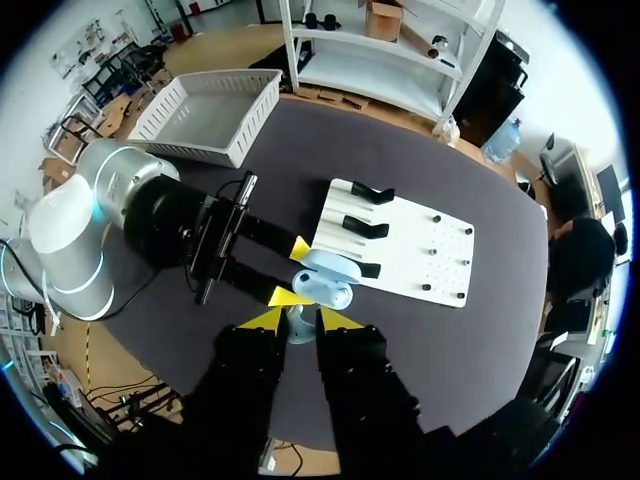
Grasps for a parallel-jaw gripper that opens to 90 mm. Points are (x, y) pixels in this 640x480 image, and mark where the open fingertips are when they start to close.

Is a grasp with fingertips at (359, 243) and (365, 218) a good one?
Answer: Yes

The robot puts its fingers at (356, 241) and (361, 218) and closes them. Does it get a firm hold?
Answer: Yes

